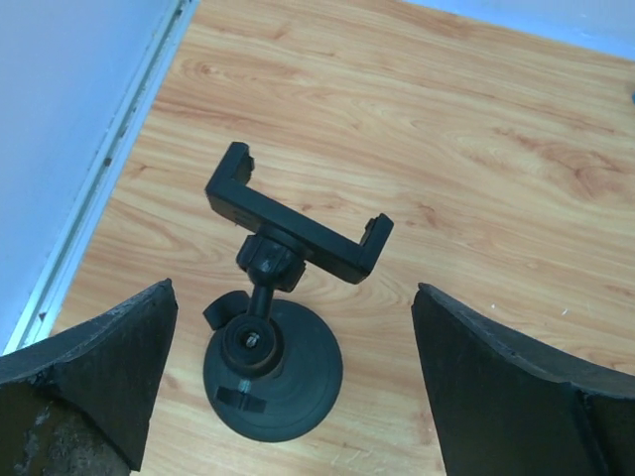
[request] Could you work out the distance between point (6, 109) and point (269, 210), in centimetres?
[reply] 27.7
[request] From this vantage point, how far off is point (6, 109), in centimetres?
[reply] 31.0
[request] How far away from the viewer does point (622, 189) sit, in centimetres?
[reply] 42.7
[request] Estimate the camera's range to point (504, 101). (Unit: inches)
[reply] 17.6
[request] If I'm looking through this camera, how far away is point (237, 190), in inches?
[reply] 6.3
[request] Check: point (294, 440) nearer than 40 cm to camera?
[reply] Yes.
